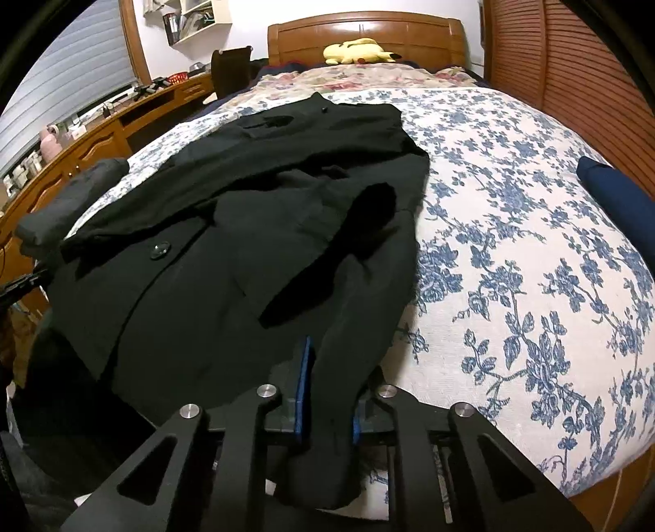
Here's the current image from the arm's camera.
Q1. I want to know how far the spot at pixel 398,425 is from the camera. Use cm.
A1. 6.4 centimetres

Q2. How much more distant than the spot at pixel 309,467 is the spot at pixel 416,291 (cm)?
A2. 6.0 centimetres

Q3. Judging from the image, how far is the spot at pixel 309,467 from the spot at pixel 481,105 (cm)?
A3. 72.9 centimetres

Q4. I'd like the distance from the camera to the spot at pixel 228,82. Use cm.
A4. 109.7 centimetres

